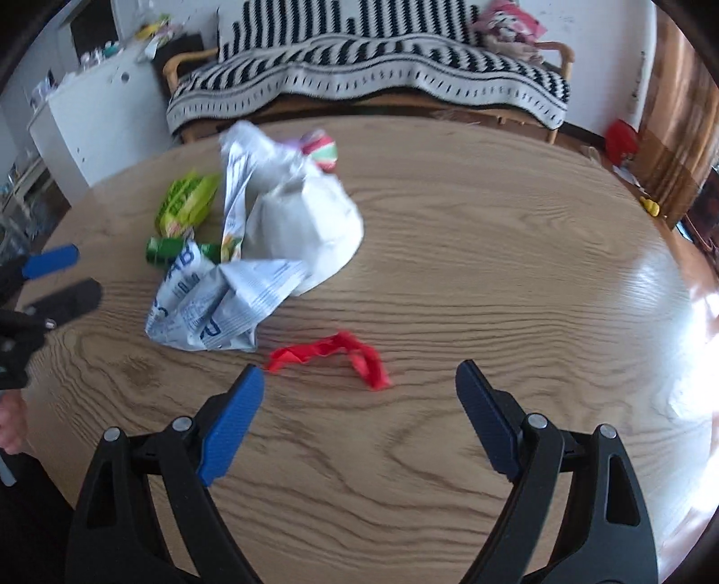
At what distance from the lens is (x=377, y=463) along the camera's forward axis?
124 mm

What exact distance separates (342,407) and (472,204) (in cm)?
19.6

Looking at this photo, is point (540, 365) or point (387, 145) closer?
point (540, 365)

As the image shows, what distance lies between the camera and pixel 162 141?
1220 mm

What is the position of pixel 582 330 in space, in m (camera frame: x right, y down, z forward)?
(0.161, 0.026, 0.152)

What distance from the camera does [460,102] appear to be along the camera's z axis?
74.3cm

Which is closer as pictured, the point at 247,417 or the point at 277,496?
the point at 247,417

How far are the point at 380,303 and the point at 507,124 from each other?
181.2cm

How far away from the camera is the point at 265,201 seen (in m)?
0.156

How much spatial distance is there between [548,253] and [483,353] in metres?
0.114

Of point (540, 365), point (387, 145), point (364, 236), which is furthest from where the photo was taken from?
point (387, 145)

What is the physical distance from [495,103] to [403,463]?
3.505 feet

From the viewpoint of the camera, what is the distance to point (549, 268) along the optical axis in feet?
0.595

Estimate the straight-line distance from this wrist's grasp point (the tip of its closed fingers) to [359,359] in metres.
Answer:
0.019

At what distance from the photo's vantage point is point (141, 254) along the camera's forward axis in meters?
0.222

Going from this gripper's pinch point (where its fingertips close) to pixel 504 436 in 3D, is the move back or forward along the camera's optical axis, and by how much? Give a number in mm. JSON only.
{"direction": "back", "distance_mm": 63}

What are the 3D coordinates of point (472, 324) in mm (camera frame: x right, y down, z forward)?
(70, 19, 163)

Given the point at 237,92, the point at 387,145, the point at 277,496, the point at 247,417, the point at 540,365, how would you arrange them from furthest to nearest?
the point at 237,92
the point at 387,145
the point at 540,365
the point at 277,496
the point at 247,417

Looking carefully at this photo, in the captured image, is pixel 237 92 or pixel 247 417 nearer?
pixel 247 417

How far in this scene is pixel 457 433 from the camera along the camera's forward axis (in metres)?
0.129

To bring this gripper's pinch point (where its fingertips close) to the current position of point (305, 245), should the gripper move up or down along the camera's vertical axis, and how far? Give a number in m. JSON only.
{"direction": "up", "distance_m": 0.065}

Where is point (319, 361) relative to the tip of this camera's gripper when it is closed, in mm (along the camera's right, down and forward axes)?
(-25, 3, 27)

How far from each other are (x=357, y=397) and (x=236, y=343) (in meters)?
0.075

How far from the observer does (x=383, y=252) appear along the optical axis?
0.197m

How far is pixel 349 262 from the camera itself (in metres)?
0.194

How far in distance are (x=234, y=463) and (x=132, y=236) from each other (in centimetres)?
28.7

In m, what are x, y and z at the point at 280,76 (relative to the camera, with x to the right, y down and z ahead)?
(-0.281, -0.765, 0.713)
